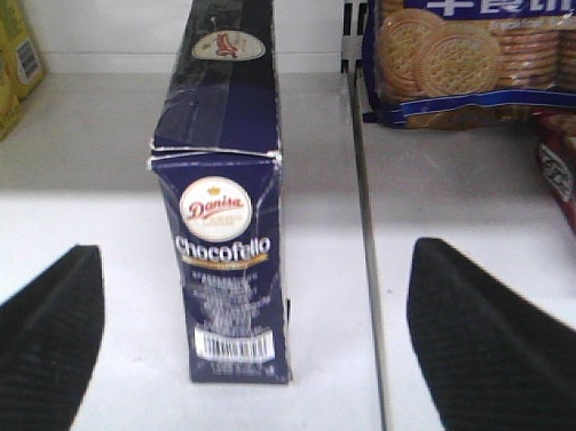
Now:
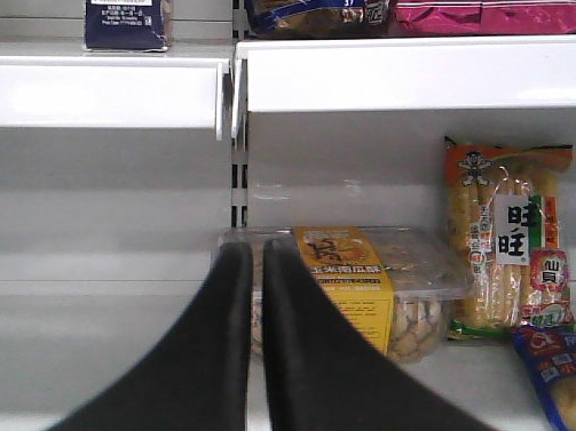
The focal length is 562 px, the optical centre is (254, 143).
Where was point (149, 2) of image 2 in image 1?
[271, 355]
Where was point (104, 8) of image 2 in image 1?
[214, 362]
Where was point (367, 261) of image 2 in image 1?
hidden
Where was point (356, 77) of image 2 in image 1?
out of view
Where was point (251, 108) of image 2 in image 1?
out of view
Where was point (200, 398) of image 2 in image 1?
on the gripper
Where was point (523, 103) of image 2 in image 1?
out of view
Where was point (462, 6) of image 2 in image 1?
out of view
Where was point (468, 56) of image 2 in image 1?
out of view
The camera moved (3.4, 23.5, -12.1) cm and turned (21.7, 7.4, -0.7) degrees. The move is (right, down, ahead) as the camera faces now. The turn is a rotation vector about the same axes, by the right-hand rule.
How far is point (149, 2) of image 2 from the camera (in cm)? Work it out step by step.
In image 1: (271, 355)
Lens distortion: small
With the camera's turn undone = (271, 355) rotated by (-21.7, -7.4, 0.7) degrees = (187, 658)
Parallax in y = 658 - 2 = 656 px
Pixels from centre = 658 - 143 = 515 px
Depth = (focal length * move down - pixels from centre * move ahead) / parallax = (562 * 23.5 - 515 * (-12.1)) / 656 = (13207 - (-6231.5)) / 656 = 19438.5 / 656 = 29.6 cm
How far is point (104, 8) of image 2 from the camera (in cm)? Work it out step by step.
In image 1: (214, 362)
Lens distortion: small
With the camera's turn undone = (214, 362) rotated by (-21.7, -7.4, 0.7) degrees = (112, 675)
Parallax in y = 675 - 8 = 667 px
Pixels from centre = 675 - 143 = 532 px
Depth = (focal length * move down - pixels from centre * move ahead) / parallax = (562 * 23.5 - 532 * (-12.1)) / 667 = (13207 - (-6437.2)) / 667 = 19644.2 / 667 = 29.5 cm
